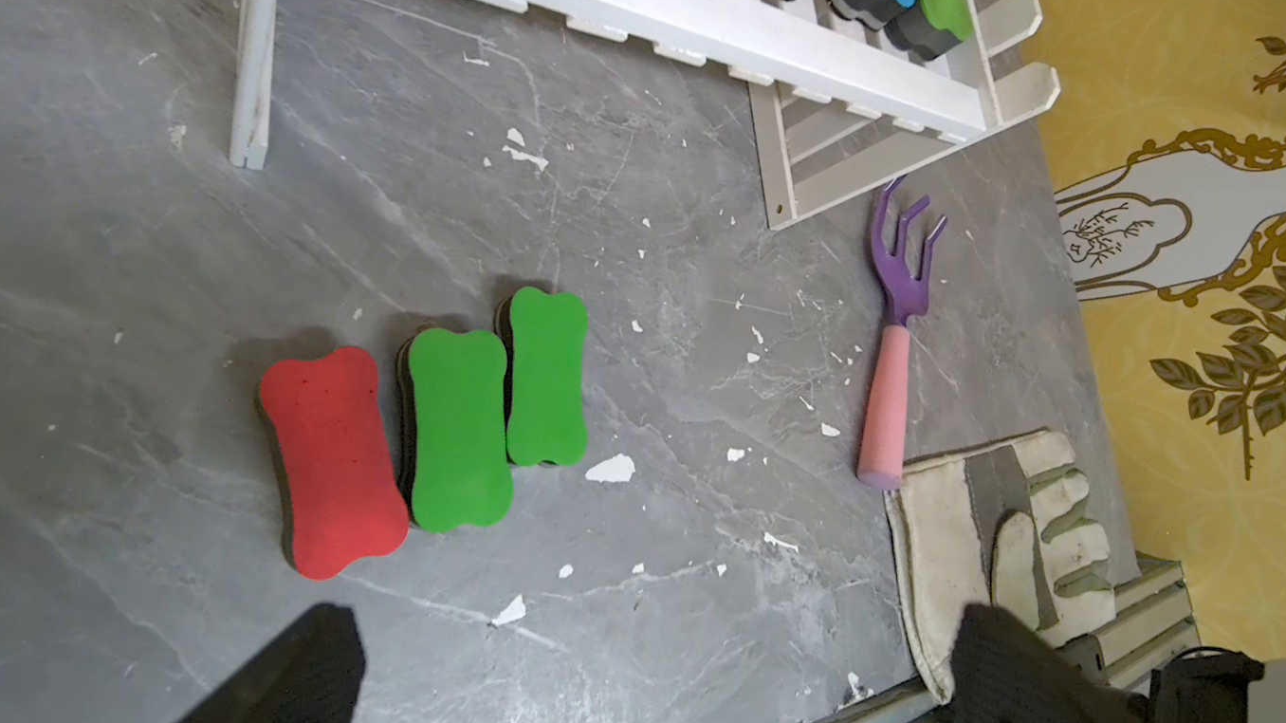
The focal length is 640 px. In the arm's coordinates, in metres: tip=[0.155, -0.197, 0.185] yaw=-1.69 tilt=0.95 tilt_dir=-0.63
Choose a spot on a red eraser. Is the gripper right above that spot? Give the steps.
Red eraser: pixel (349, 514)
Going straight down, the gripper lands at: (387, 563)
Gap right in the image: about -0.015 m
Gap up in the image: about 0.015 m
Image right, in the arm's axes = (cos(yaw), sin(yaw)) = (cos(-1.69), sin(-1.69)) = (-0.119, -0.993)
Image up, in the arm's axes = (-sin(yaw), cos(yaw)) = (0.993, -0.119)
Move = gap right * image right + gap up * image up = -0.015 * (-0.119, -0.993) + 0.015 * (0.993, -0.119) = (0.017, 0.013) m
Target = tip + move = (0.155, -0.197) + (0.017, 0.013) = (0.172, -0.184) m
Distance to move = sqrt(0.017^2 + 0.013^2) = 0.021 m
Lined up (within 0.02 m)? 0.021 >= 0.02, so no
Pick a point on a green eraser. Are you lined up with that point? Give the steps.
Green eraser: pixel (544, 320)
Going straight down, the gripper lands at: (387, 563)
Gap right in the image: about 0.056 m
Gap up in the image: about 0.091 m
Image right, in the arm's axes = (cos(yaw), sin(yaw)) = (cos(-1.69), sin(-1.69)) = (-0.119, -0.993)
Image up, in the arm's axes = (-sin(yaw), cos(yaw)) = (0.993, -0.119)
Move = gap right * image right + gap up * image up = 0.056 * (-0.119, -0.993) + 0.091 * (0.993, -0.119) = (0.084, -0.066) m
Target = tip + move = (0.155, -0.197) + (0.084, -0.066) = (0.239, -0.263) m
Distance to move = sqrt(0.084^2 + (-0.066)^2) = 0.107 m
Lined up (within 0.02 m)? 0.107 >= 0.02, so no
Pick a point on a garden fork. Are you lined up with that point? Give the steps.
Garden fork: pixel (905, 288)
Going straight down, the gripper lands at: (387, 563)
Gap right in the image: about 0.338 m
Gap up in the image: about 0.156 m
Image right, in the arm's axes = (cos(yaw), sin(yaw)) = (cos(-1.69), sin(-1.69)) = (-0.119, -0.993)
Image up, in the arm's axes = (-sin(yaw), cos(yaw)) = (0.993, -0.119)
Move = gap right * image right + gap up * image up = 0.338 * (-0.119, -0.993) + 0.156 * (0.993, -0.119) = (0.115, -0.354) m
Target = tip + move = (0.155, -0.197) + (0.115, -0.354) = (0.270, -0.551) m
Distance to move = sqrt(0.115^2 + (-0.354)^2) = 0.372 m
Lined up (within 0.02 m)? 0.372 >= 0.02, so no
